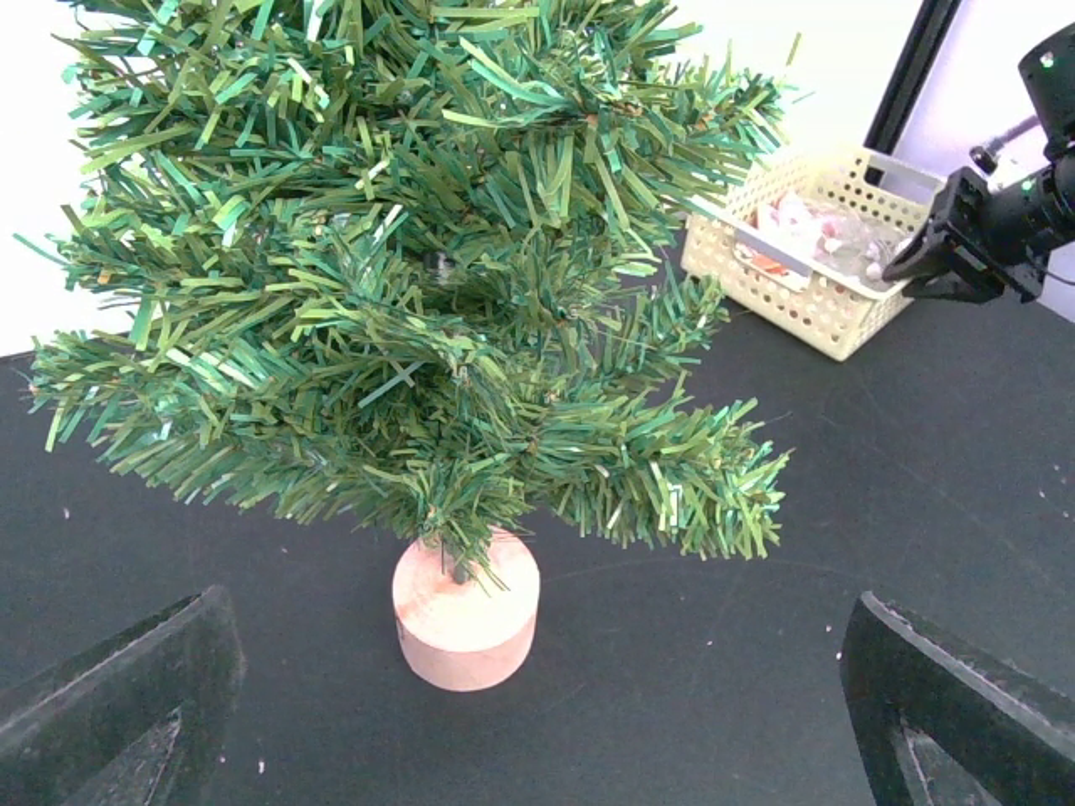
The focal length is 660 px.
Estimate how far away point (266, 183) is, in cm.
16.4
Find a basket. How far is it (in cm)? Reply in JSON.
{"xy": [823, 306], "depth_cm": 59.0}
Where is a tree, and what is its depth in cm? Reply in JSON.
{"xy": [372, 214], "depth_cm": 17.1}
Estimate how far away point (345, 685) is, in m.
0.365
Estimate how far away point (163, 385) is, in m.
0.180
